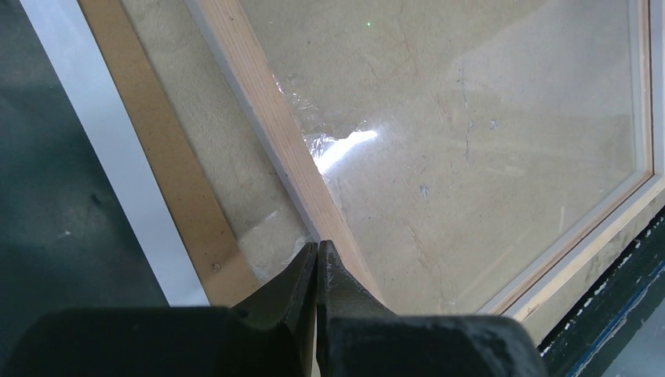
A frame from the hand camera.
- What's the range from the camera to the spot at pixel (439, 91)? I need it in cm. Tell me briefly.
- The range from the camera to the spot at pixel (439, 91) is 20.7 cm.
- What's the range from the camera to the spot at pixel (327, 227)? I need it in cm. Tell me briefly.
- The range from the camera to the spot at pixel (327, 227) is 18.3 cm.
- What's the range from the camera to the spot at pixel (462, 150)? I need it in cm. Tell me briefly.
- The range from the camera to the spot at pixel (462, 150) is 22.6 cm.
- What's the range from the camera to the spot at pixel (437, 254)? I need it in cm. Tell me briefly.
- The range from the camera to the spot at pixel (437, 254) is 23.7 cm.
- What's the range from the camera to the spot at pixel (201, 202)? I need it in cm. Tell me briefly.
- The range from the camera to the spot at pixel (201, 202) is 15.7 cm.
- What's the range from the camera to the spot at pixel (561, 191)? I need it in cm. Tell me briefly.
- The range from the camera to the spot at pixel (561, 191) is 28.6 cm.
